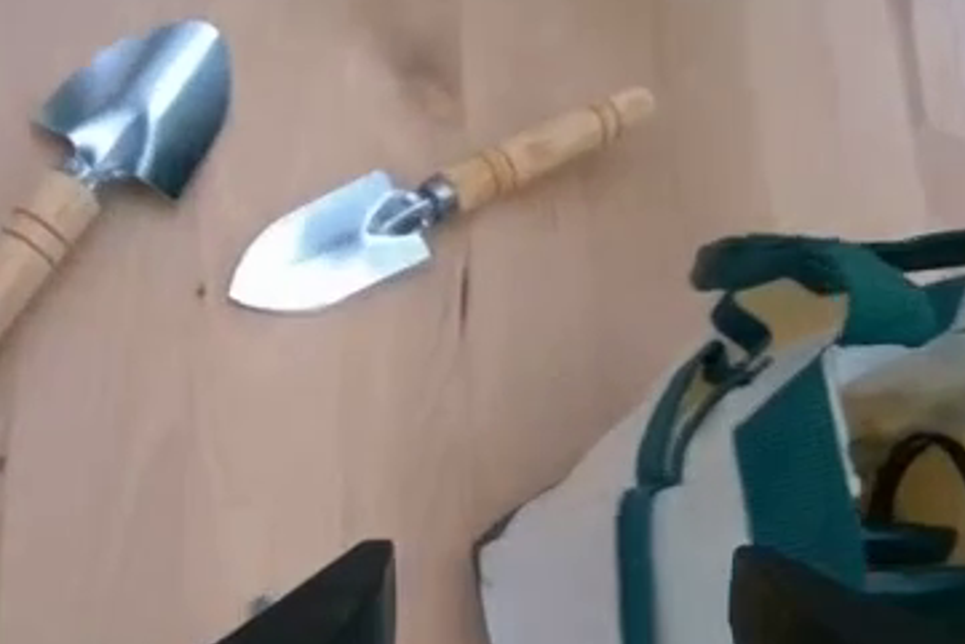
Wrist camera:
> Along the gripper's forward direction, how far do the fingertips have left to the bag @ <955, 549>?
176 mm
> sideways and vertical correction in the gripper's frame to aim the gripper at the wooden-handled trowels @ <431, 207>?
Left by 32 mm, up by 24 mm
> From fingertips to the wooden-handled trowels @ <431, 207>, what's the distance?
220 mm
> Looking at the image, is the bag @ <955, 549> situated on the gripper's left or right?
Right
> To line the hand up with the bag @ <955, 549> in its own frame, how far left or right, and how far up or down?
Right by 152 mm, down by 89 mm
